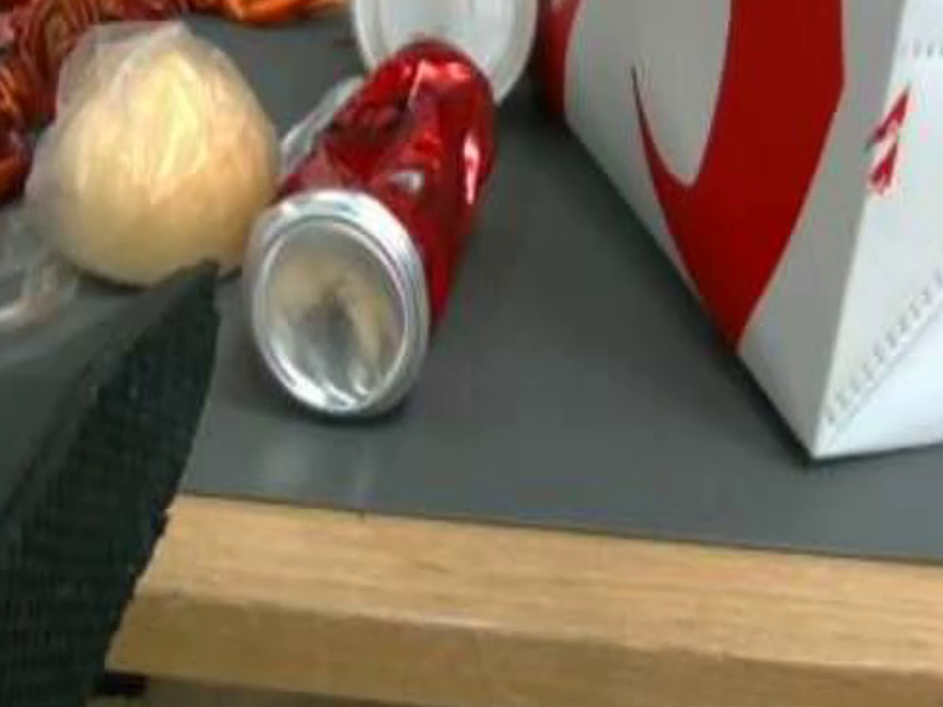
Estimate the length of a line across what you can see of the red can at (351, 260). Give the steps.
True span ~ 14.2 cm
Opposite edges: (297, 399), (438, 42)
Apparent span = sqrt((438 - 297)**2 + (399 - 42)**2) = 384 px
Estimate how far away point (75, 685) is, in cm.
9.0
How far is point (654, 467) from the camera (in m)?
0.273
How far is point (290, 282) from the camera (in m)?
0.267
